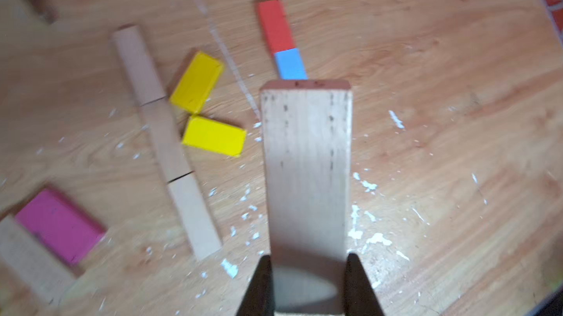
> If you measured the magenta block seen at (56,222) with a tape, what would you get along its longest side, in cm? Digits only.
6.3
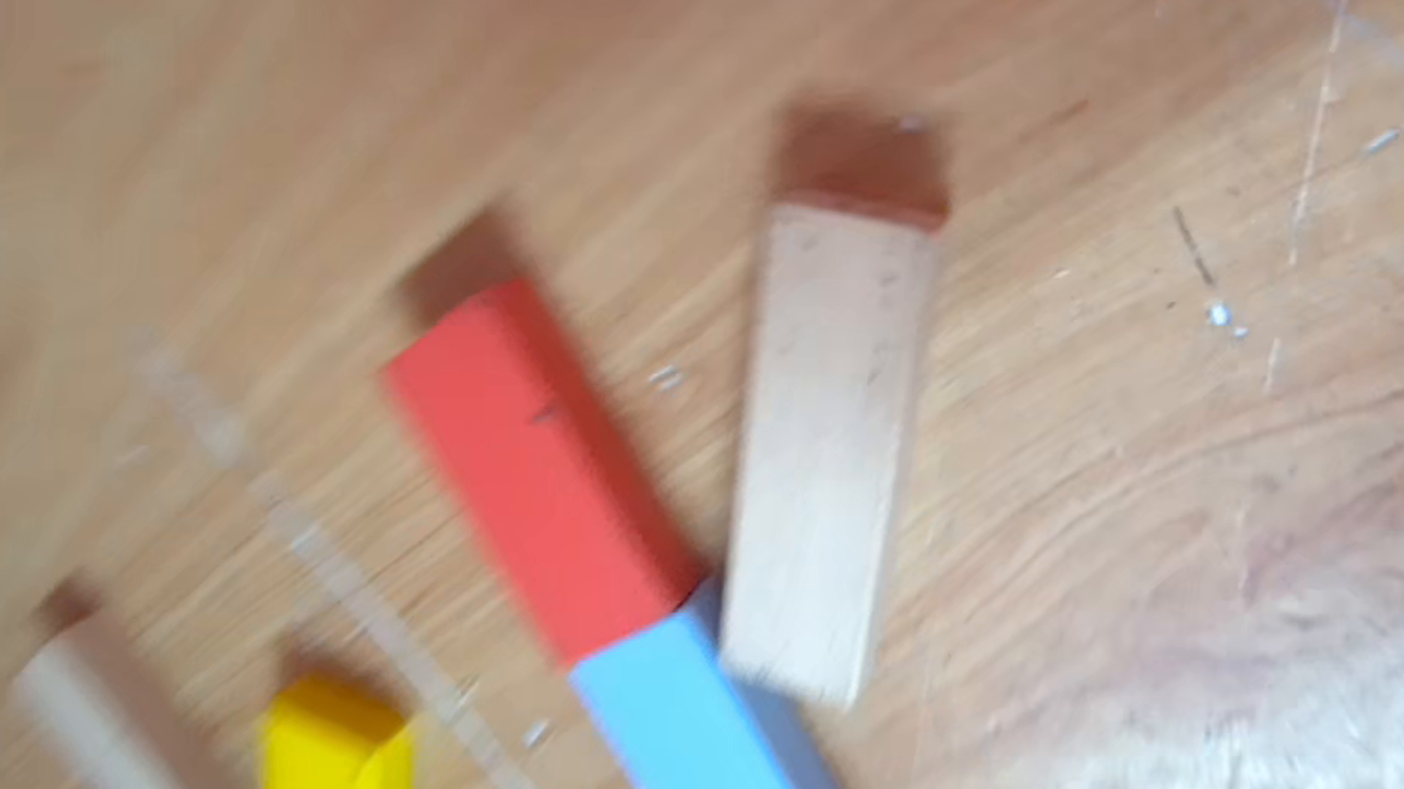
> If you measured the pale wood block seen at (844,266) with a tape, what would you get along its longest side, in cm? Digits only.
7.8
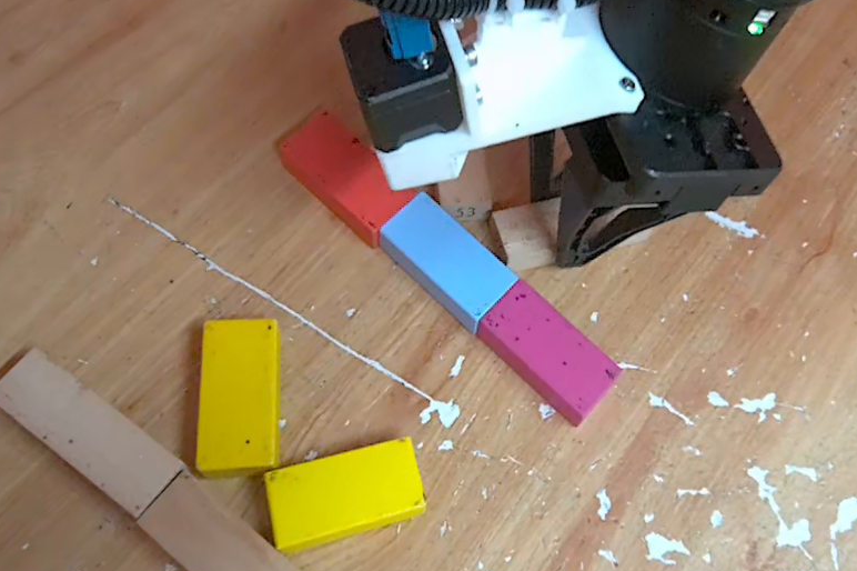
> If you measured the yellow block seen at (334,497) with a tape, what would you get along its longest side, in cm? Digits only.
5.8
